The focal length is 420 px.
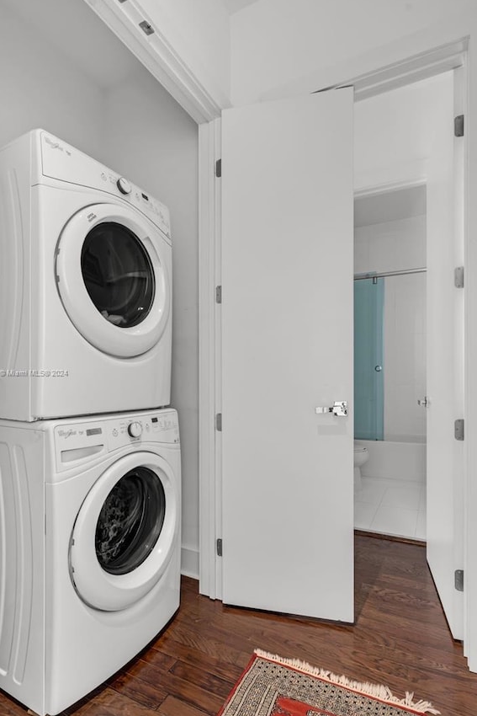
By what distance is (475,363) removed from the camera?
4.86 feet

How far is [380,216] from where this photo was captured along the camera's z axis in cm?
353

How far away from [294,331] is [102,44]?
1.75 metres

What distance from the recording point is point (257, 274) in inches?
71.7

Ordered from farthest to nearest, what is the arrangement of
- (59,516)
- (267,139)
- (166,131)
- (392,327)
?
(392,327)
(166,131)
(267,139)
(59,516)

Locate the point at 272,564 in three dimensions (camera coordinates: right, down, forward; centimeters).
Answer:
(14, 87, 176)

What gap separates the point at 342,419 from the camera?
5.58 feet

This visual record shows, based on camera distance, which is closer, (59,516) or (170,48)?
(59,516)

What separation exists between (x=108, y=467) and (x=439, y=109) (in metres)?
2.28

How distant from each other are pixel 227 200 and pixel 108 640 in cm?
172

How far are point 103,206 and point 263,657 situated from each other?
165 centimetres

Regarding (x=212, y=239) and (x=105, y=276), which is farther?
(x=212, y=239)

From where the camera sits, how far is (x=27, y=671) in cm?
119

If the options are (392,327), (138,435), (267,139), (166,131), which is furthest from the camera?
(392,327)

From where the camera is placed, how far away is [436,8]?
1614 millimetres

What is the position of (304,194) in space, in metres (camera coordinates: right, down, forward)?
(0.27, -0.67, 1.76)

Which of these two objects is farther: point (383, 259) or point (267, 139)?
point (383, 259)

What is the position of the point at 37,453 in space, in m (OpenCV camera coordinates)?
(-0.57, 0.27, 1.18)

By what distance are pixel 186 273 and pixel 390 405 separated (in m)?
2.53

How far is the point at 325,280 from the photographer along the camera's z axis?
5.67 feet

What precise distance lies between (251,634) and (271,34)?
2537 mm

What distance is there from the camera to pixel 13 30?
1.97 m

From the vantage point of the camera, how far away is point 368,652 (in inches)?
59.3
